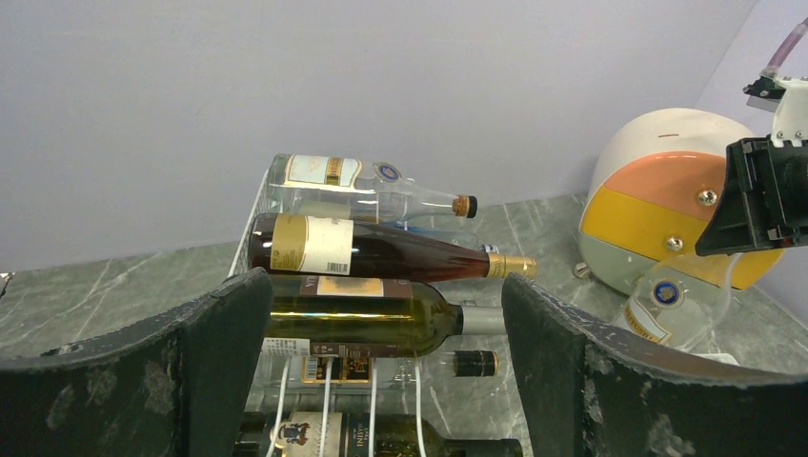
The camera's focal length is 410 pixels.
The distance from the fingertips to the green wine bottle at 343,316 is 22.5 cm.
